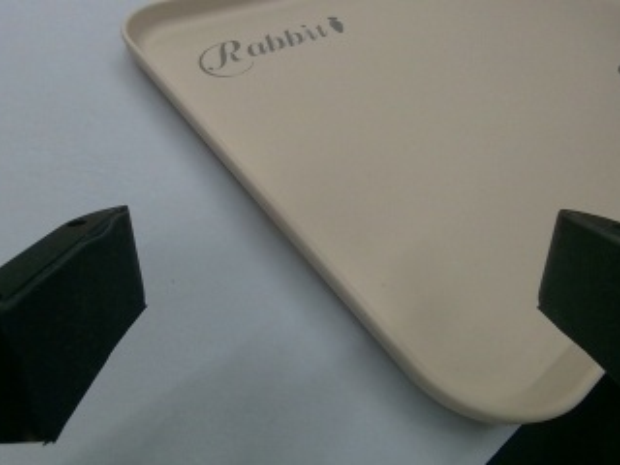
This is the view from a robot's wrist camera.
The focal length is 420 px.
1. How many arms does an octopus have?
An octopus has eight arms.
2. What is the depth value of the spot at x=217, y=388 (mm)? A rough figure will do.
132mm
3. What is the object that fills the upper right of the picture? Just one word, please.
Tray
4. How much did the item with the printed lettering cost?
The photo doesn't show a price, so I can't tell what it cost.
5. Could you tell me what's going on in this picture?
A beige tray with rounded corners and the word "Rabbit" printed on it lies on a pale surface, with two dark gripper fingers at the left and right edges.
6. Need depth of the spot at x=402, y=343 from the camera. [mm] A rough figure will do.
132mm
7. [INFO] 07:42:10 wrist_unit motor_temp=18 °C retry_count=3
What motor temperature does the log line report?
The log line reports a motor temperature of 18 °C.
